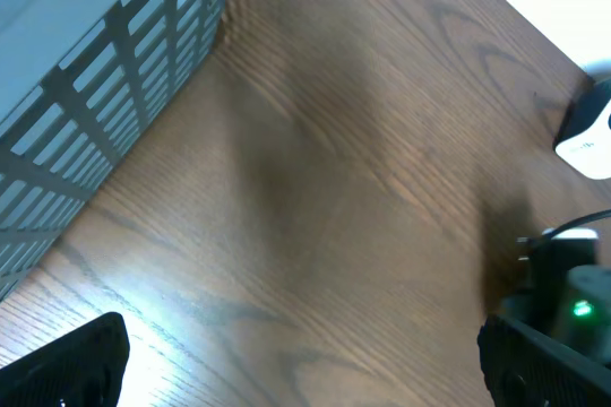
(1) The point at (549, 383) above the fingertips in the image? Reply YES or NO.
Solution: NO
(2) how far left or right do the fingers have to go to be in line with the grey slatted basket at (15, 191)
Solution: 14.3 centimeters to the left
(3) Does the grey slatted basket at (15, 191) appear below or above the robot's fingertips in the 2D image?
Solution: above
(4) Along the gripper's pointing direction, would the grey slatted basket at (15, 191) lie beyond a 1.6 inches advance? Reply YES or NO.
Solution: YES
